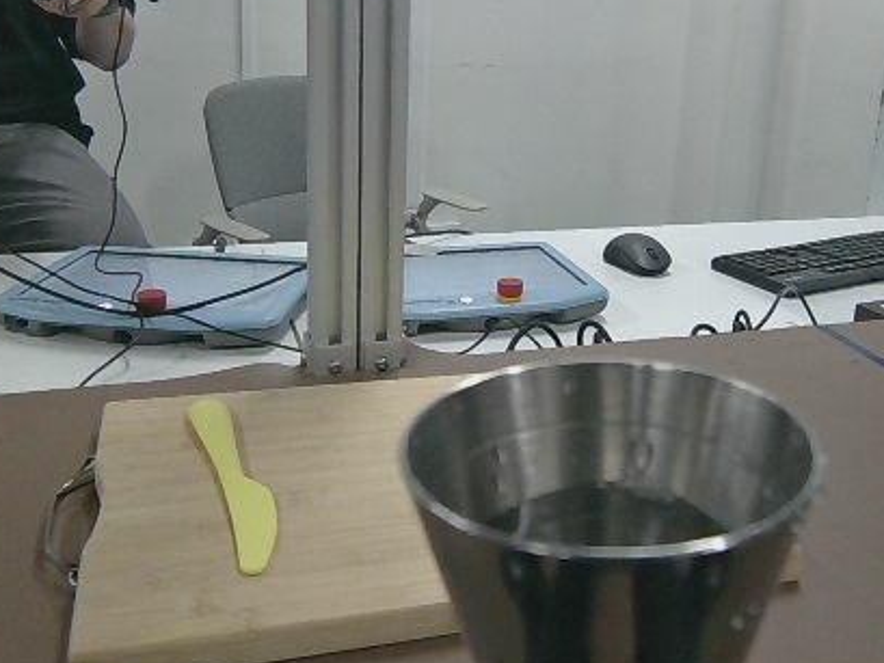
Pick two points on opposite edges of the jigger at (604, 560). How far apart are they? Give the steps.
True size ≈ 3.9 cm
Opposite edges: (437, 560), (783, 560)
Size in pixels = 783 − 437 = 346 px
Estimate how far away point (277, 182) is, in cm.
211.4
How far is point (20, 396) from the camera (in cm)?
63.5
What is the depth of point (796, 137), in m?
2.62
